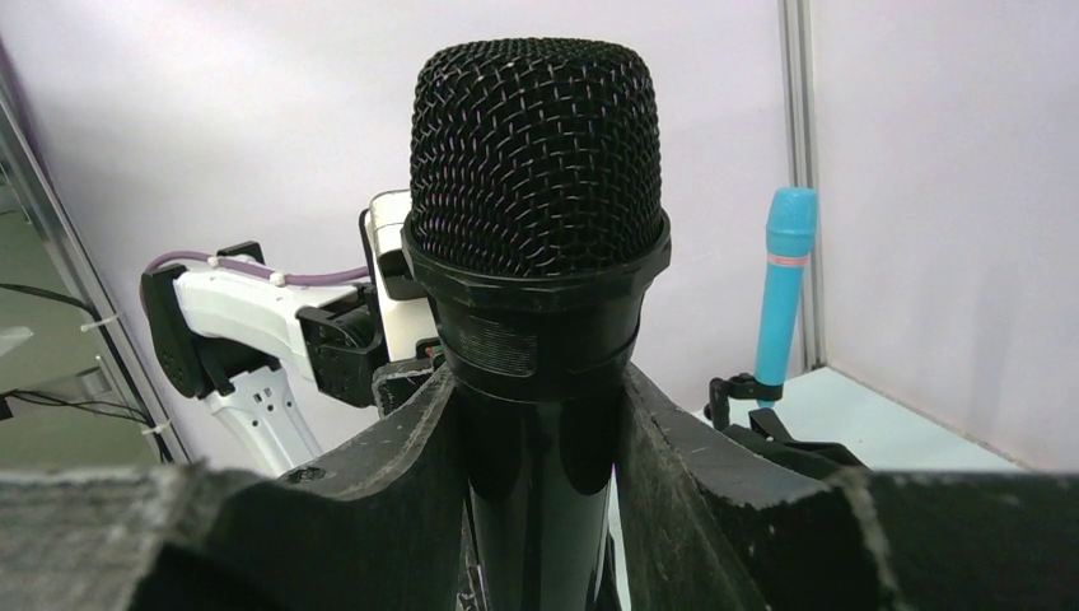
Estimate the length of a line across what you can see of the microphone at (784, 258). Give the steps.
Real span: about 20.2 cm
Edges: (760, 382), (799, 188)
Apparent span = sqrt((799 - 760)^2 + (382 - 188)^2) = 198 px
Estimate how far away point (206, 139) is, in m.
0.666
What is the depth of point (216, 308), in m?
0.418
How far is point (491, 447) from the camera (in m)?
0.113
